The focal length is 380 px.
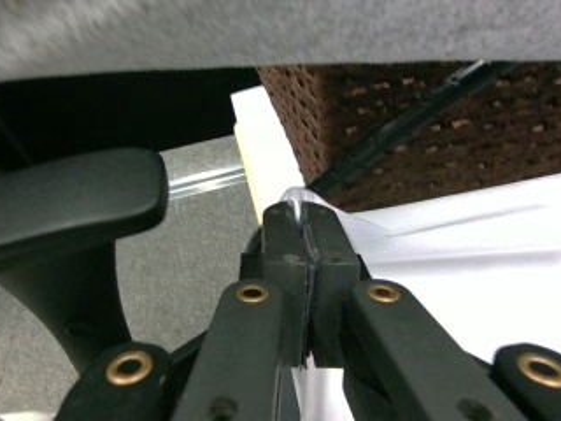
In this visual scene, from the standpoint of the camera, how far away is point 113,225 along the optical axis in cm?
24.1

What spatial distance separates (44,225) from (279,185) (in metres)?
0.157

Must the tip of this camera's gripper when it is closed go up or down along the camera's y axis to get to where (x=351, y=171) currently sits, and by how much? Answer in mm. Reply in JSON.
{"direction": "up", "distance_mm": 25}

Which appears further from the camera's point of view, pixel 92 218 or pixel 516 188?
pixel 92 218

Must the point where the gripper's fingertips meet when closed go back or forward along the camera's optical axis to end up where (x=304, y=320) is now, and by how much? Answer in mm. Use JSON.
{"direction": "back", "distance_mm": 27}

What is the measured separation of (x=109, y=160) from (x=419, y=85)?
0.224 m

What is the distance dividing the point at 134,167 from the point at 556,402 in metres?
0.270

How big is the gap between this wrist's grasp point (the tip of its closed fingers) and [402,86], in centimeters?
8.8

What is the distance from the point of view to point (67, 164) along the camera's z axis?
11.34 inches

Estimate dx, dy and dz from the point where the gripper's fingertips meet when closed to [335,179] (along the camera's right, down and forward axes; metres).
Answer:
(0.022, -0.021, 0.070)

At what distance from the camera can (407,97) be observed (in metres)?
0.164

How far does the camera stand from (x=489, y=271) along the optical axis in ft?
0.645

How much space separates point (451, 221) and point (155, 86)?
3.543 feet

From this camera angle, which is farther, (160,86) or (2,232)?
(160,86)

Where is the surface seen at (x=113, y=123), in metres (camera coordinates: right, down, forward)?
(-0.514, -0.266, 1.144)

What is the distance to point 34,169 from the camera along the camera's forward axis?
290 mm

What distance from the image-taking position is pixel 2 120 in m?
0.995

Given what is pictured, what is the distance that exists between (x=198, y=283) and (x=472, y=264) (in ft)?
2.953

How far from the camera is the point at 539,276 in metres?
0.192

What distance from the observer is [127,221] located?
0.796ft

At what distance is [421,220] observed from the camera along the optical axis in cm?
21.2

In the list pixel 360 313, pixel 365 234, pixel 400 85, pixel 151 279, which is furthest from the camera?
pixel 151 279

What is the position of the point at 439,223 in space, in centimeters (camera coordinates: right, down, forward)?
(8.7, 0.7, 21.2)

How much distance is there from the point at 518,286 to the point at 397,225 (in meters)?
0.063

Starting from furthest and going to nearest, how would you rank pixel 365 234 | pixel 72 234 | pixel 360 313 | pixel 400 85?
pixel 72 234 > pixel 365 234 > pixel 400 85 > pixel 360 313

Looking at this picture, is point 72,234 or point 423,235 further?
point 72,234

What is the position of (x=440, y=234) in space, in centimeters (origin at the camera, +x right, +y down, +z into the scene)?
(8.6, 1.3, 20.9)
